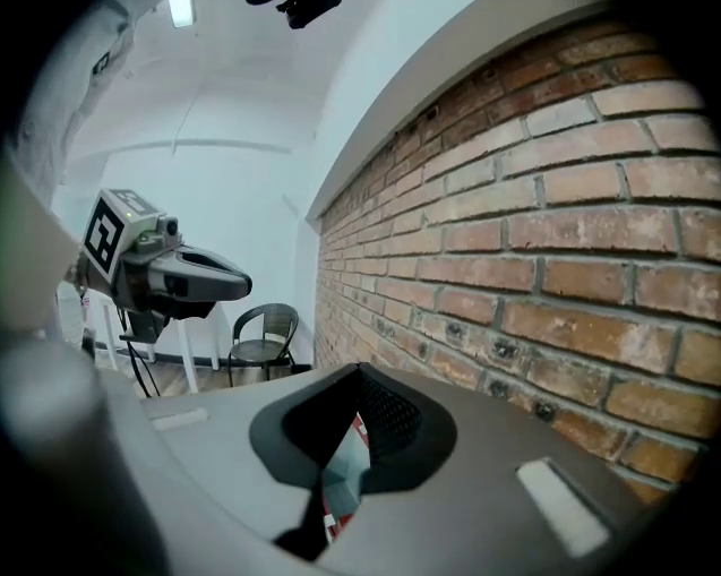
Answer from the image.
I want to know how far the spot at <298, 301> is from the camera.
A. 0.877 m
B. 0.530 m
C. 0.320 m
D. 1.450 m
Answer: D
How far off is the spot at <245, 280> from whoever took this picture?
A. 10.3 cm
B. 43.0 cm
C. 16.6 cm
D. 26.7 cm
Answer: C
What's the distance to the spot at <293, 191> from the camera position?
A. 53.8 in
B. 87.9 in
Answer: A
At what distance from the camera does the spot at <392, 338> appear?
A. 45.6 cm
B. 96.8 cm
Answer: A
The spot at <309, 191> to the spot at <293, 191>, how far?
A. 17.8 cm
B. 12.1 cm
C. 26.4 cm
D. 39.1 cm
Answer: D
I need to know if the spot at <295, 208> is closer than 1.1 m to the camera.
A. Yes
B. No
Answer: B
